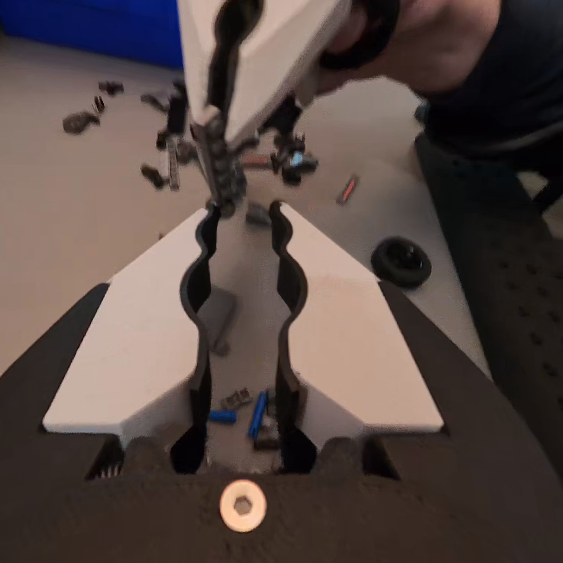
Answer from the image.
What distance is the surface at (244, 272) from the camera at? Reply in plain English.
The camera sees the surface at (244, 272) at a depth of 26.5 cm.
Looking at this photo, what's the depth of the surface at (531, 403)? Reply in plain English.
Seen from the camera, the surface at (531, 403) lies at a depth of 25.0 cm.
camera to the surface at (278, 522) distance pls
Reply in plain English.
The surface at (278, 522) appears at a camera distance of 5.1 cm.
